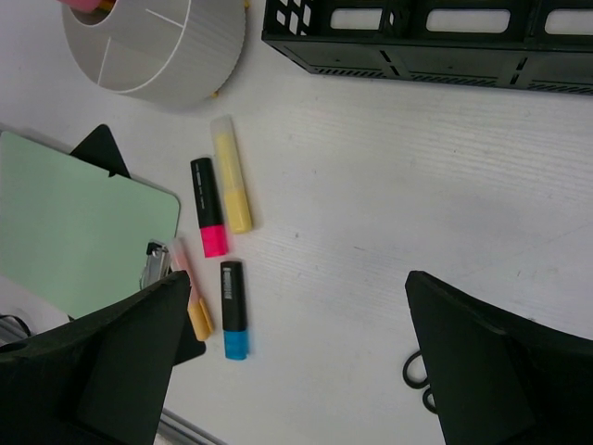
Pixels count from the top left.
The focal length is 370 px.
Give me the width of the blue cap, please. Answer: Just about 1.0 inches.
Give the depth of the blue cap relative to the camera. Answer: Roughly 15.1 inches from the viewpoint.
